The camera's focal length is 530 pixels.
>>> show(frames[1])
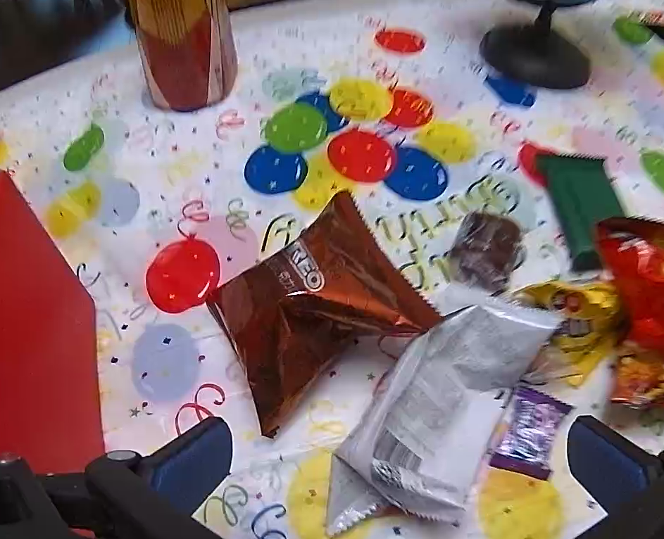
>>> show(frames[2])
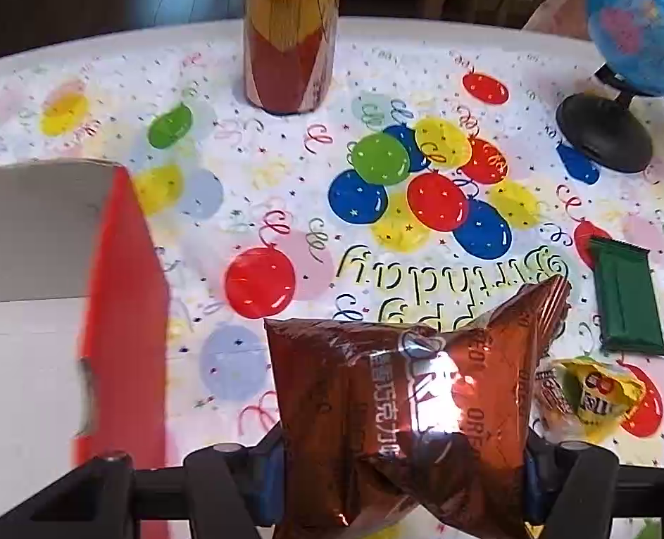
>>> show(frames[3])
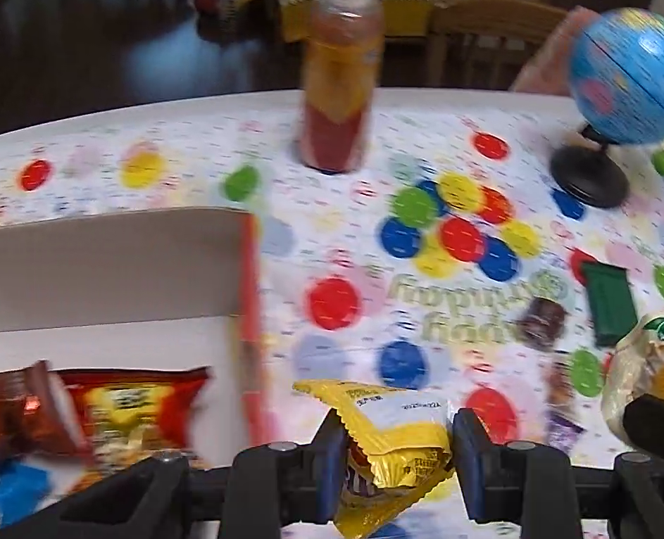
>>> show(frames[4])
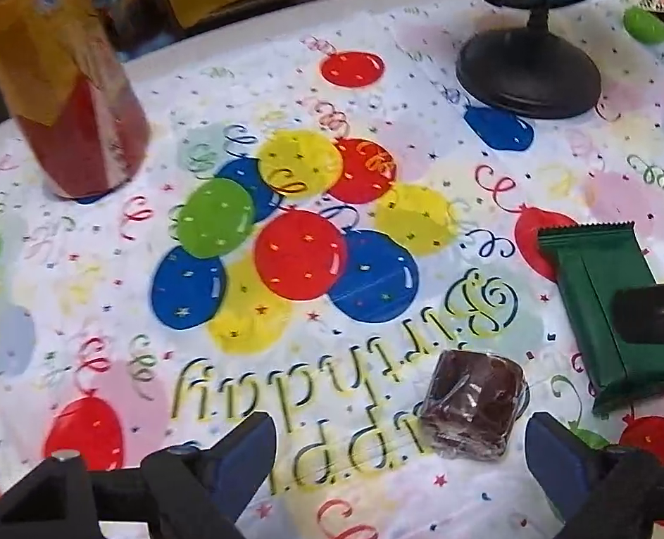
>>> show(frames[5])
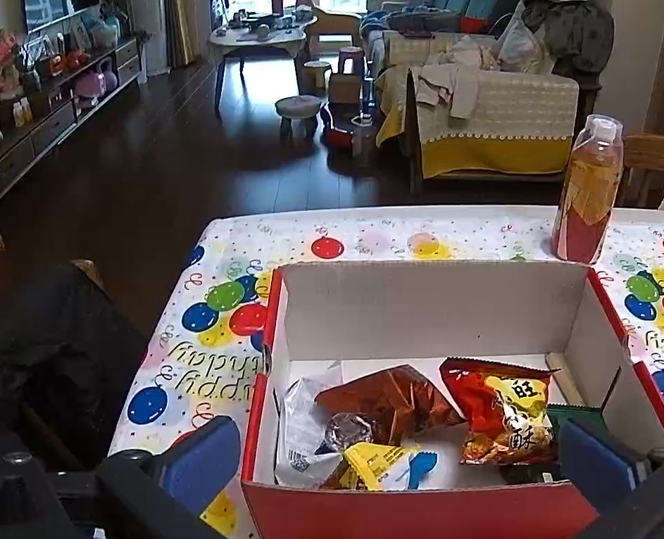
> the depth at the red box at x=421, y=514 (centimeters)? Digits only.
28.5
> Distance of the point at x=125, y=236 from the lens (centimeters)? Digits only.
216.9
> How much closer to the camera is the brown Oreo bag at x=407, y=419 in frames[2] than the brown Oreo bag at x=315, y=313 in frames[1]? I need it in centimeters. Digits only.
10.4
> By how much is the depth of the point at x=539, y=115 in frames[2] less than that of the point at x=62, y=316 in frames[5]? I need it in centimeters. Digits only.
15.6
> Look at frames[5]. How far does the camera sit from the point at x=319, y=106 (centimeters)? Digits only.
297.3
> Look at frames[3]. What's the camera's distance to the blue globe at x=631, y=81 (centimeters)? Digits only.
38.6
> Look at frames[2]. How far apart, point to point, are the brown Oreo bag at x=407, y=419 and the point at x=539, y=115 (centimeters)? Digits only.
39.8
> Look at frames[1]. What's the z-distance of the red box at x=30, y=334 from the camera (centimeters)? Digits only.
19.2
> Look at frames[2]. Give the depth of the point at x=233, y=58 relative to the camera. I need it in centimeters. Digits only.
44.3
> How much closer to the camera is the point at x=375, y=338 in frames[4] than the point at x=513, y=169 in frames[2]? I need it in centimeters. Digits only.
16.6
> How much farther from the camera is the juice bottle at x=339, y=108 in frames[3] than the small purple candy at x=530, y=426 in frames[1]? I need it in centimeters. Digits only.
23.5
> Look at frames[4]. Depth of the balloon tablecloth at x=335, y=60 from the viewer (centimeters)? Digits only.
34.6
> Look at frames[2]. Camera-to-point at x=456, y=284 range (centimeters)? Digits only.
32.4
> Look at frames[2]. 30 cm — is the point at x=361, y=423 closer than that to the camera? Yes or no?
yes
